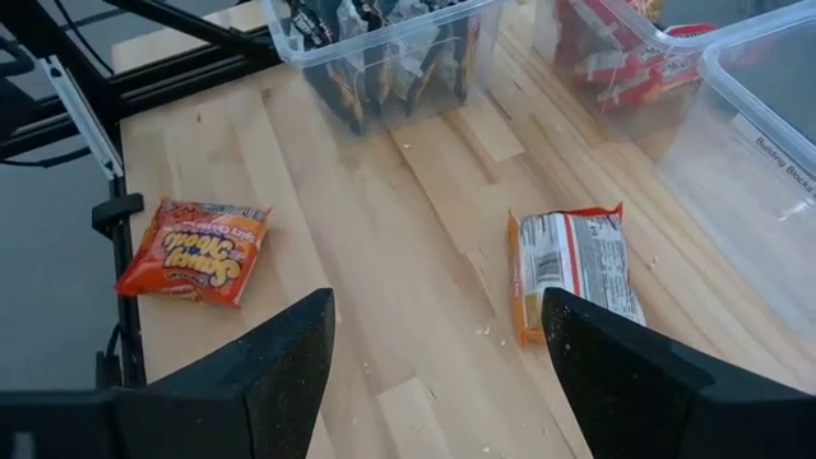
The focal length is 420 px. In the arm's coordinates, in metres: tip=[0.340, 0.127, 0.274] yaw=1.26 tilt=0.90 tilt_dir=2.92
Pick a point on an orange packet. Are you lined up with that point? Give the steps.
Orange packet: pixel (196, 255)
Spot straight below the gripper: (452, 422)
Error right in the picture ≈ -0.245 m
Error up in the picture ≈ 0.148 m
Picture right, in the arm's axes = (cos(yaw), sin(yaw)) = (cos(1.26), sin(1.26)) = (0.306, 0.952)
Picture up, in the arm's axes = (-sin(yaw), cos(yaw)) = (-0.952, 0.306)
Move = error right * picture right + error up * picture up = -0.245 * (0.306, 0.952) + 0.148 * (-0.952, 0.306) = (-0.216, -0.188) m
Goal = tip + move = (0.340, 0.127) + (-0.216, -0.188) = (0.124, -0.061) m
Distance to move = sqrt((-0.216)^2 + (-0.188)^2) = 0.286 m
Lined up (within 0.02 m)? 0.286 >= 0.02, so no
